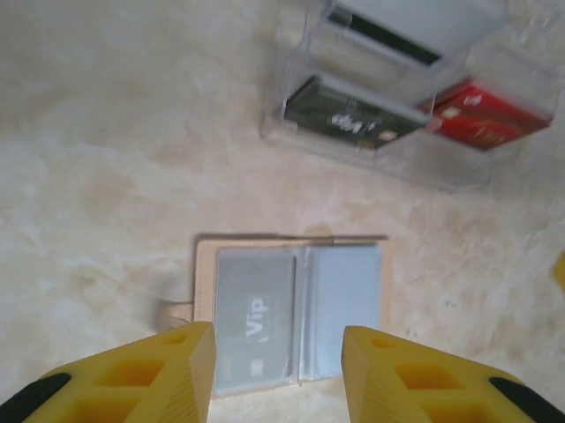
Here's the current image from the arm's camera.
Say the depth of the spot at <161, 296>. (in cm) Format: JSON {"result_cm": 21.2}
The spot at <287, 349> nearer to the lens than the spot at <71, 300>? Format: JSON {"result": false}
camera to the spot at <261, 374> distance pls
(in cm) Format: JSON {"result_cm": 23.2}
how far away is the spot at <161, 296> from the spot at <261, 374>
(in cm) Format: JSON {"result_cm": 8.5}
distance from camera to the spot at <282, 196>, in cm? Format: JSON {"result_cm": 24.5}
I'd like to know the distance between the spot at <520, 121> and the spot at <287, 349>. (in cm) Format: JSON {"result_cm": 23.1}
Depth to the spot at <369, 222>, please. (in cm) Format: JSON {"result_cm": 27.7}
